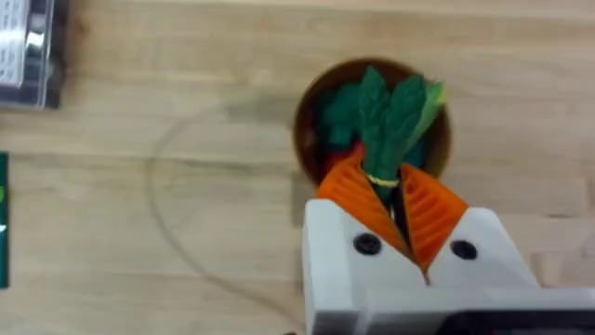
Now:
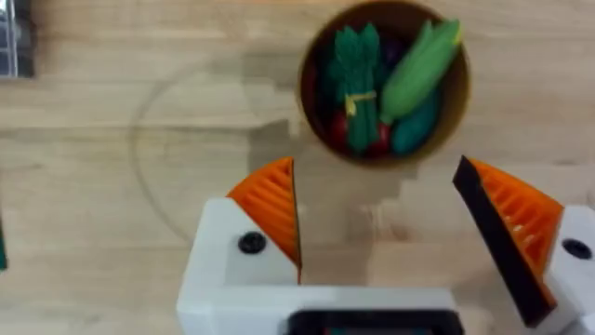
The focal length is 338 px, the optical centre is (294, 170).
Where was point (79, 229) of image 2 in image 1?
[83, 252]
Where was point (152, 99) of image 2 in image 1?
[164, 134]
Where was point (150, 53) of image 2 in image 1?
[166, 93]
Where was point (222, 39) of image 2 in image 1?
[232, 84]
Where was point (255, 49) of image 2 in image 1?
[261, 94]
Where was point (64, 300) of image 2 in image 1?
[60, 321]
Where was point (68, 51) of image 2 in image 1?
[92, 88]
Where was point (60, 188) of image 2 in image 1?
[70, 212]
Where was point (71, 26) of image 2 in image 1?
[98, 66]
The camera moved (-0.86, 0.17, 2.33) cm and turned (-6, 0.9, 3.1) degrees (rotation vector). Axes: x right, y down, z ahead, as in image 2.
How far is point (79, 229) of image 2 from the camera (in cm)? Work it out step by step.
Same point in image 1: (83, 252)
Lens distortion: small
Corrected for the turn = (83, 252) rotated by (6, -0.9, -3.1) degrees = (84, 227)
Shift in x = 84 - 79 = 5 px, too small to triangulate
Depth ~ 38.5 cm
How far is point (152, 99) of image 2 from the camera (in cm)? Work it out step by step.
Same point in image 1: (164, 134)
Lens distortion: small
Corrected for the turn = (164, 134) rotated by (6, -0.9, -3.1) degrees = (153, 105)
Shift in y = 105 - 99 = 6 px, too small to triangulate
Depth ~ 37.2 cm
